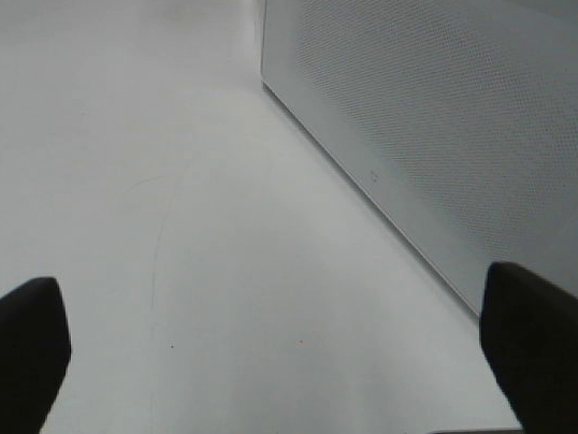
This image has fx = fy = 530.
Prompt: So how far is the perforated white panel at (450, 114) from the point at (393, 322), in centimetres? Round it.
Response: 16 cm.

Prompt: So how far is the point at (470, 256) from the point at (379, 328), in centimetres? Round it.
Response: 8 cm.

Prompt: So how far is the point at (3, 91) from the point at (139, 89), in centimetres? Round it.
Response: 13 cm.

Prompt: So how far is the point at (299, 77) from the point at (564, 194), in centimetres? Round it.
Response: 26 cm.

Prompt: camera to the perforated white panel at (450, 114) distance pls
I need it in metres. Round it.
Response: 0.33 m.

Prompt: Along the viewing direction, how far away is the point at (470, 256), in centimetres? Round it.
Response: 37 cm.

